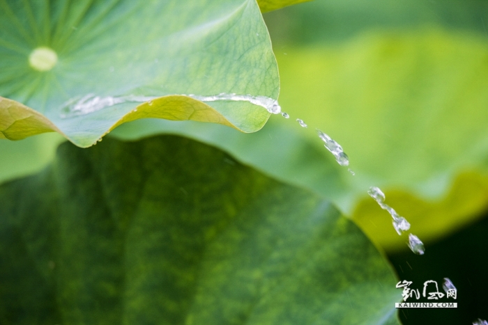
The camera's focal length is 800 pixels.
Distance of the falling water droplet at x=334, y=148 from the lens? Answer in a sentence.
Measured from the camera, the falling water droplet at x=334, y=148 is 59.3 centimetres away.
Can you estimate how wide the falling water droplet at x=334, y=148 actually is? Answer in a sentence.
The true width of the falling water droplet at x=334, y=148 is 0.8 centimetres.
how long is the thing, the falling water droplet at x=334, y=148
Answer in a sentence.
A ruler laid along the falling water droplet at x=334, y=148 would read about 3.4 centimetres.
